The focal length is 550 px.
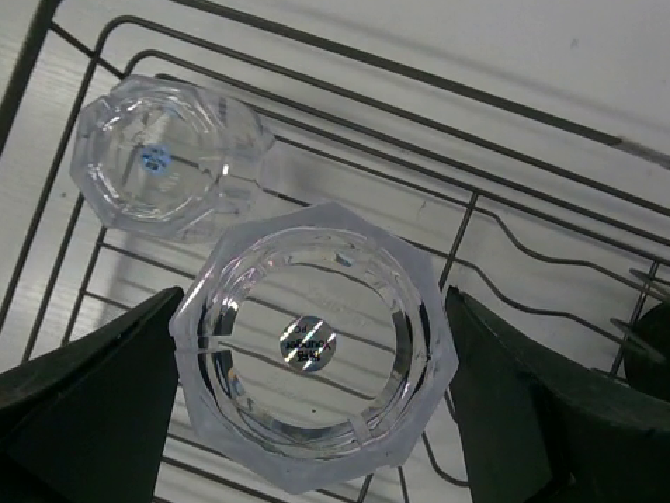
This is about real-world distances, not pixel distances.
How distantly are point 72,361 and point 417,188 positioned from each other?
0.258m

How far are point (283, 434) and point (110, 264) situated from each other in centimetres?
23.5

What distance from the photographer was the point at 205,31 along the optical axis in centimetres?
32.6

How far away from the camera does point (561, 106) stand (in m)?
0.324

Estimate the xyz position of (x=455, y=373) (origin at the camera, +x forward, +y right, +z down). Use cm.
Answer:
(13.6, 2.9, 3.0)

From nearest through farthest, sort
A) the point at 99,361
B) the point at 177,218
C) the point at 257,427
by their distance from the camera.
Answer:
the point at 99,361 < the point at 257,427 < the point at 177,218

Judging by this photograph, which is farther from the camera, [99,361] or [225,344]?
[225,344]

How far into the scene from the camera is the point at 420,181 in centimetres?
32.8

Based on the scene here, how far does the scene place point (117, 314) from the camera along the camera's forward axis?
1.109 ft

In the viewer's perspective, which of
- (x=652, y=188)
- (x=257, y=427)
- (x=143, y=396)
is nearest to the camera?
(x=143, y=396)

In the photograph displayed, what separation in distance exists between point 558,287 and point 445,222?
78mm

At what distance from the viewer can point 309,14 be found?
32.4 centimetres

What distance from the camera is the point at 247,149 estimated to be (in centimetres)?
23.8

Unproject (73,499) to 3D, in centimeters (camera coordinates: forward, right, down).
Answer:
(8.7, -4.1, 3.9)

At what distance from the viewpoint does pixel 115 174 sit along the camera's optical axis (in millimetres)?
224

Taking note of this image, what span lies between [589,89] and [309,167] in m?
0.172

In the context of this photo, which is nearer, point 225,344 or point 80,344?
point 80,344

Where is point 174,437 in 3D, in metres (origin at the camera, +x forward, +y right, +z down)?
(0.341, -0.099, 0.114)

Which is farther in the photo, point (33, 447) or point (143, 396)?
point (143, 396)

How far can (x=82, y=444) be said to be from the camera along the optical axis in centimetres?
9.0

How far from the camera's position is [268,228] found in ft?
0.449

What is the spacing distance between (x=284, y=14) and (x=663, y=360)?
28.2cm

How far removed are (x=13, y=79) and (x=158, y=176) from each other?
0.071 metres
